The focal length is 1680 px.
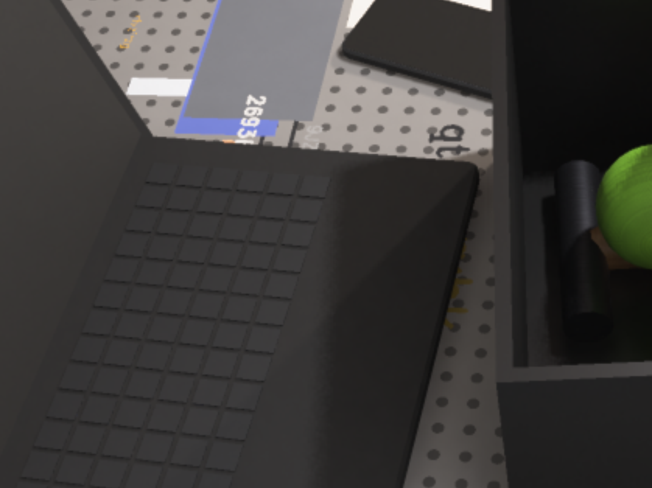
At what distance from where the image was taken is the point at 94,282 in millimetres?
965

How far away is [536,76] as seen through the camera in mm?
952

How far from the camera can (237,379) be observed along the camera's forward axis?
904mm

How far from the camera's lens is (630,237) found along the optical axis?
855 mm

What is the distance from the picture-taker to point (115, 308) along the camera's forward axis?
94.9 cm

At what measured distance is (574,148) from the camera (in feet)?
3.252

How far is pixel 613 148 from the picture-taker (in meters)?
0.987

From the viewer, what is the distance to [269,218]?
977mm
